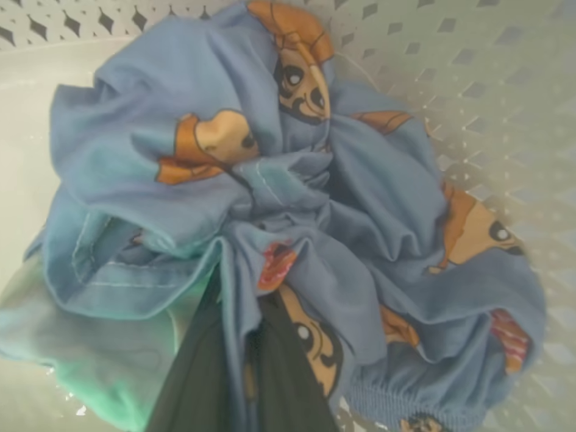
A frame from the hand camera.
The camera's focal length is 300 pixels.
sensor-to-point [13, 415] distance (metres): 0.130
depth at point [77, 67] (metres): 0.106
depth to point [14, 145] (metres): 0.112
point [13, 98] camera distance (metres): 0.105
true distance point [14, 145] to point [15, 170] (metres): 0.011
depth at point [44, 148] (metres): 0.116
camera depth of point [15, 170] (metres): 0.114
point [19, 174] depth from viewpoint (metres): 0.115
